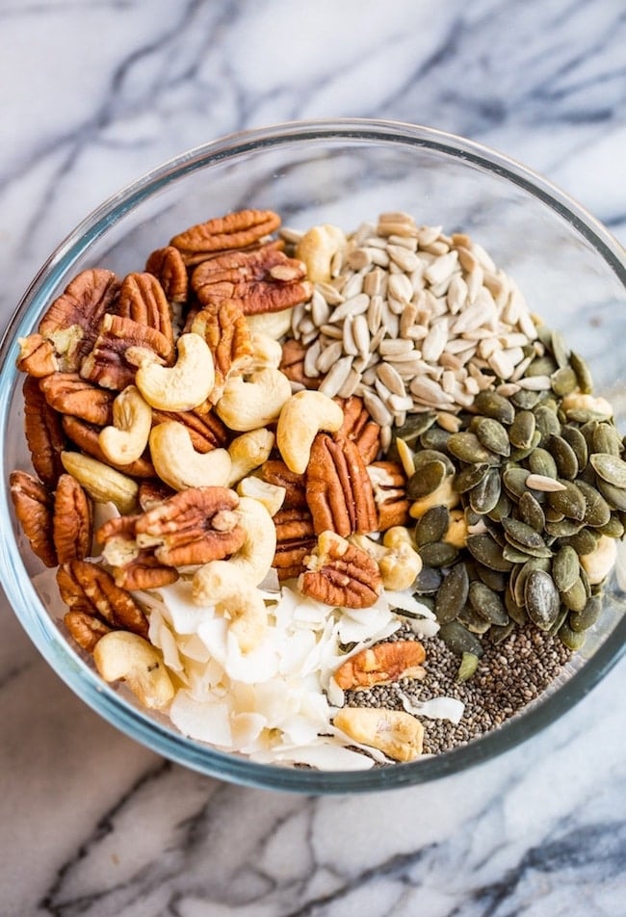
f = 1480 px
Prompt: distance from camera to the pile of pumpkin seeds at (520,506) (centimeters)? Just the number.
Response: 41.0

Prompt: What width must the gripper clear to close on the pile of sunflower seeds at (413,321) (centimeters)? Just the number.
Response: 6.9

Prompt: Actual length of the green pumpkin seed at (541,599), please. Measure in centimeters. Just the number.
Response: 1.6

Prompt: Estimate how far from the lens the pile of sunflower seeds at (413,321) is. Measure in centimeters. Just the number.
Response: 42.1

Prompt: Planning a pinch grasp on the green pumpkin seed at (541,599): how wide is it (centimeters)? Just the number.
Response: 0.9

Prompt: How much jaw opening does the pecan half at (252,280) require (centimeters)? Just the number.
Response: 1.8

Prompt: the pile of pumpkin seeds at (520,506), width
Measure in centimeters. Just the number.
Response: 6.0

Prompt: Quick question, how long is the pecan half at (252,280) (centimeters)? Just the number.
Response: 3.4

